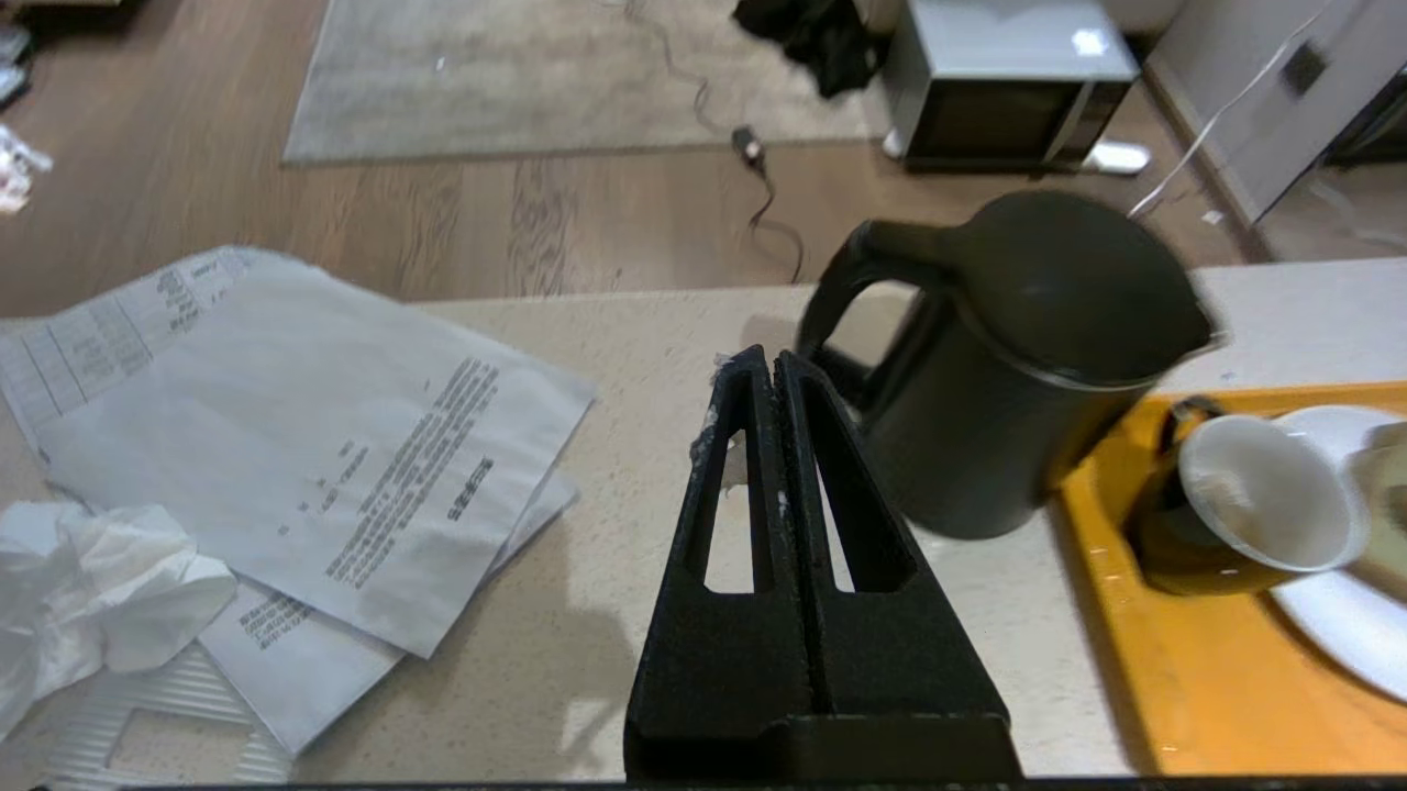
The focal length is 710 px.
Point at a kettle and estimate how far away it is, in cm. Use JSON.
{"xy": [1057, 316], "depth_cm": 31.8}
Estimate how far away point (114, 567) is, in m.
0.402
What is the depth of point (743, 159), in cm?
182.4
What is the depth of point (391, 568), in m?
0.433
